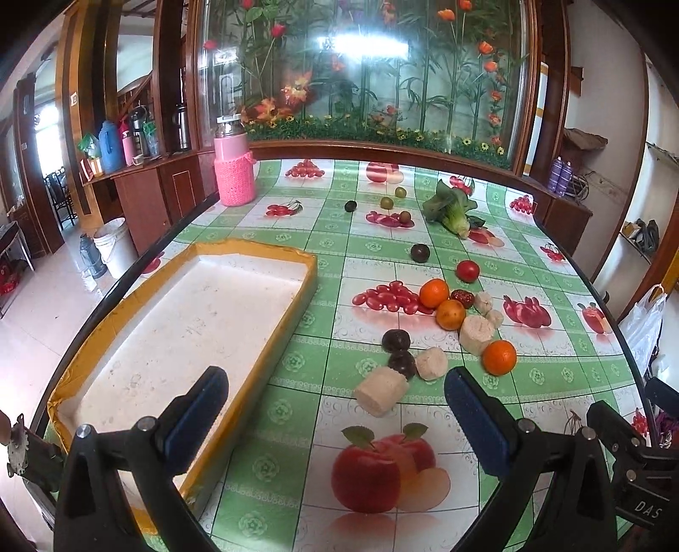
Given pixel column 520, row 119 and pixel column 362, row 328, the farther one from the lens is pixel column 520, row 119.
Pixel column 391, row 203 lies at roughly nineteen inches from the camera.
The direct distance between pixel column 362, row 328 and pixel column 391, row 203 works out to twelve inches.
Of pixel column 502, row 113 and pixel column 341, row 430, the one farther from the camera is pixel column 502, row 113.
